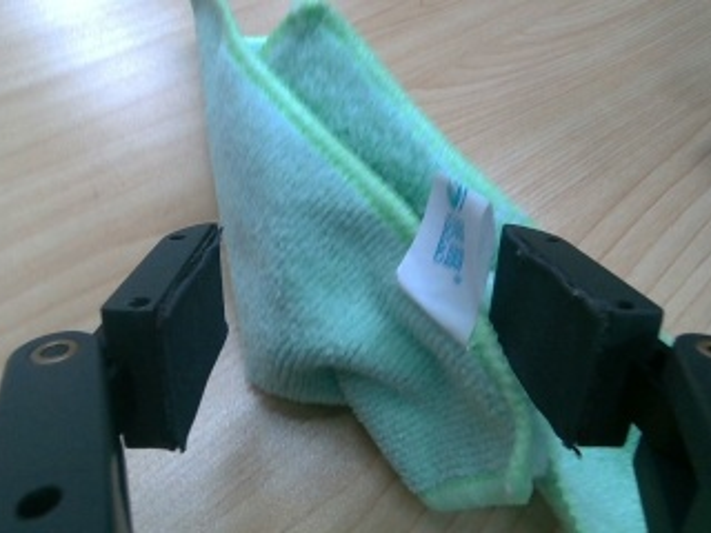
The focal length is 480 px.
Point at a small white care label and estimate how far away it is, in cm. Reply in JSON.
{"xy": [445, 265], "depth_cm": 9.9}
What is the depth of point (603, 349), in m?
0.074
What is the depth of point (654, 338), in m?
0.073
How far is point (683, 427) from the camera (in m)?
0.064
